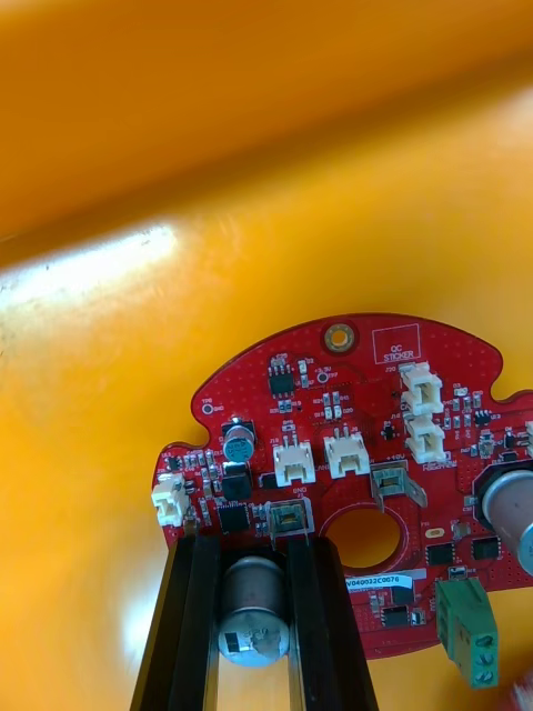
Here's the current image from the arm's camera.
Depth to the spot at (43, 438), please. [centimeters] 11.5 centimeters
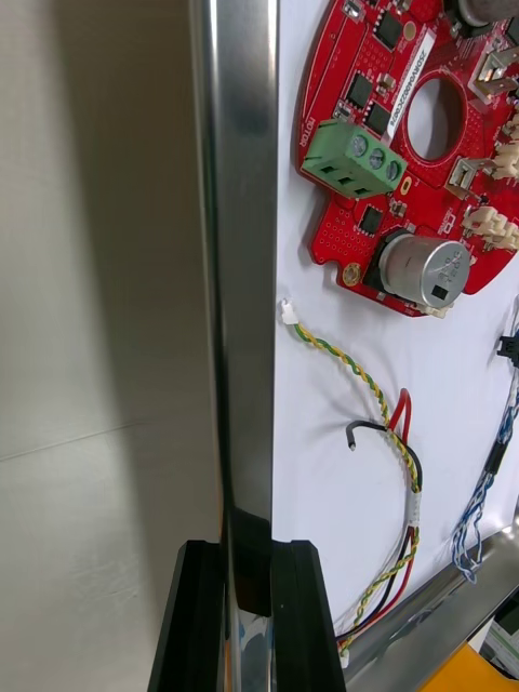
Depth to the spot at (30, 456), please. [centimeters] 11.0 centimeters
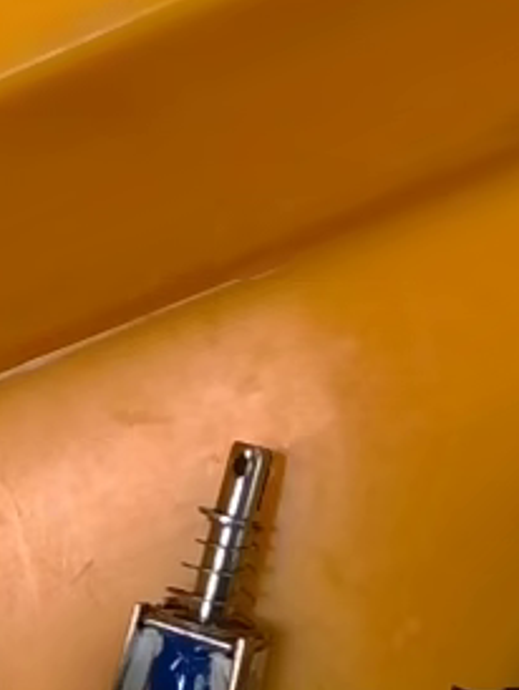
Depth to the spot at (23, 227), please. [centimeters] 10.6 centimeters
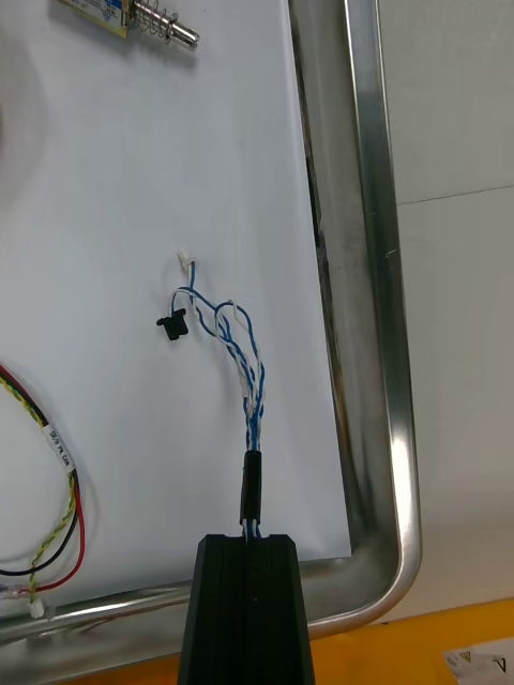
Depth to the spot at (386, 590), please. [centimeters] 19.2 centimeters
